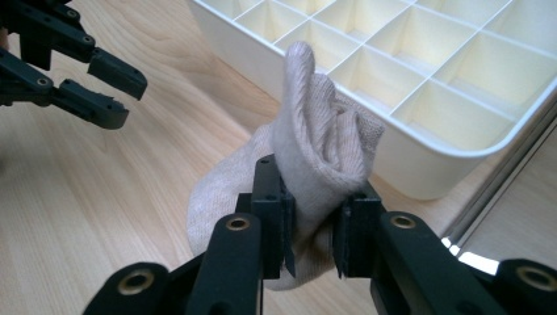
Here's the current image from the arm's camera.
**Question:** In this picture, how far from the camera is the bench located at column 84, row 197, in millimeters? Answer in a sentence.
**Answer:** Its depth is about 250 millimeters.

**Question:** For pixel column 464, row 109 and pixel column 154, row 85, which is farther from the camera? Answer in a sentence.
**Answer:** I'd go with pixel column 154, row 85.

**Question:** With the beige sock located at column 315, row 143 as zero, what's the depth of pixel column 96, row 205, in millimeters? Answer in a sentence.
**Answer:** The gap is 167 millimeters.

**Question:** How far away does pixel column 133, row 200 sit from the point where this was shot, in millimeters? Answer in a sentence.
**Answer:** Pixel column 133, row 200 sits about 240 millimeters away.

